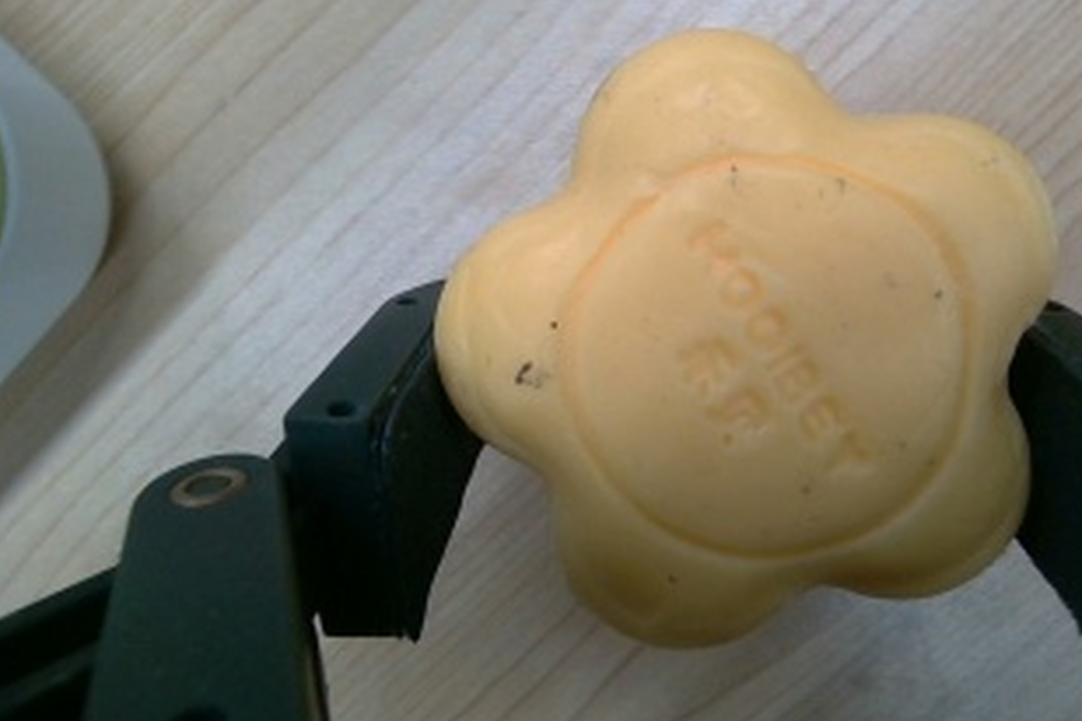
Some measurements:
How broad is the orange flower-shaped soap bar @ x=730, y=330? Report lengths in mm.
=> 53
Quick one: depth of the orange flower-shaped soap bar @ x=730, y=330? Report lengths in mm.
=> 59
